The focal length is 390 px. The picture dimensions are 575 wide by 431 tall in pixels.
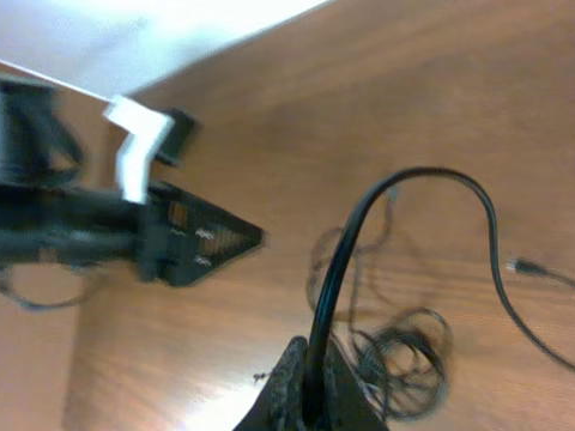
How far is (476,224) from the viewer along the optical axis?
37.8 cm

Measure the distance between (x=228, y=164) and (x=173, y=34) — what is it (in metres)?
0.267

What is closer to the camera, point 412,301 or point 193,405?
point 412,301

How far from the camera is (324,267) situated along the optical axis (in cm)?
49.8

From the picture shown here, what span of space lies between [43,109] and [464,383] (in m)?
0.410

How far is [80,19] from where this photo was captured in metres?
0.708

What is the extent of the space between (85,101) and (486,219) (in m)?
1.002

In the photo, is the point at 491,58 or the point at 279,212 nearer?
the point at 491,58

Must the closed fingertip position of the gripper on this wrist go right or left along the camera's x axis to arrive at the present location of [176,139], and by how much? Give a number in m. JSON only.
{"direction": "left", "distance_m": 0.093}

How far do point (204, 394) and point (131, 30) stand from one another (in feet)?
2.106

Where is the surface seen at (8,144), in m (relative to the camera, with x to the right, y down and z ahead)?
(-0.165, -0.043, 0.242)

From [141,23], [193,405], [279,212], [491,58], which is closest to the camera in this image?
[491,58]

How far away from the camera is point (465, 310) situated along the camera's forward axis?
0.372 metres

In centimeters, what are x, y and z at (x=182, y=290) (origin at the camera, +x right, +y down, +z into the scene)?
(-18.3, 13.2, 69.9)

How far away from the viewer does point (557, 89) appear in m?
0.347

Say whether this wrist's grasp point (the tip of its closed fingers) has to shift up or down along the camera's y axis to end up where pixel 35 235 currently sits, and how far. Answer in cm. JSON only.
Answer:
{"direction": "up", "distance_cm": 2.2}

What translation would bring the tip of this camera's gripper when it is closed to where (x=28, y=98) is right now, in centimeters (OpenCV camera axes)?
(-16.2, -10.5, 14.8)

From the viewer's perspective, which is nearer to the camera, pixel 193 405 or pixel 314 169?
pixel 314 169

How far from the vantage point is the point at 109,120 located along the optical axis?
1.047m

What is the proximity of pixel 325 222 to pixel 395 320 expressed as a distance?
156 mm

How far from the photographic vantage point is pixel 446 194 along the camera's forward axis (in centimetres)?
40.5

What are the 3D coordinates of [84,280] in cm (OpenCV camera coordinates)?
(-49.0, 15.8, 97.7)

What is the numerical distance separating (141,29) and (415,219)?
1.965ft

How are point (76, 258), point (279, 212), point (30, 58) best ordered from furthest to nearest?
point (30, 58), point (279, 212), point (76, 258)

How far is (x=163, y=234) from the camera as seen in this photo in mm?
290

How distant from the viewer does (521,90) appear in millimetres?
369

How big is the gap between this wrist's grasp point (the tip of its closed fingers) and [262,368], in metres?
0.481
